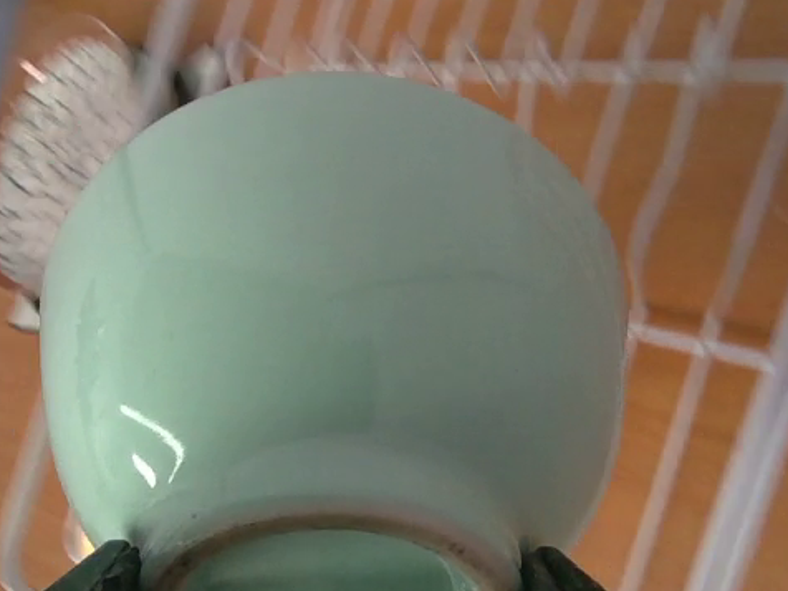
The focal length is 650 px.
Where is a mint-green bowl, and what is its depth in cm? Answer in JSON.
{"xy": [336, 333], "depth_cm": 8.6}
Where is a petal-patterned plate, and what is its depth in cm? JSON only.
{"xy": [63, 134], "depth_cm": 50.7}
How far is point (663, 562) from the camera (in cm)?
25.5
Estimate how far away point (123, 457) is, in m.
0.091
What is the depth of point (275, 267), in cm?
8.9
